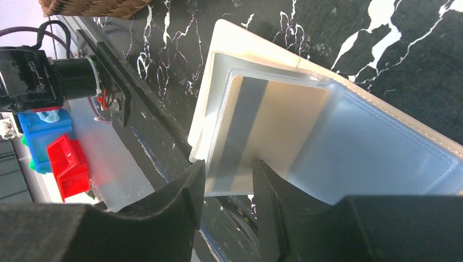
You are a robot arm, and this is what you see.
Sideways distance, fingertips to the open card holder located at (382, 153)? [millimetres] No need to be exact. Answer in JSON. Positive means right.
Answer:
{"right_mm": 81}
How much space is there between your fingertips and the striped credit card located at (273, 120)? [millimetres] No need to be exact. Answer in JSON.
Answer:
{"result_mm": 44}
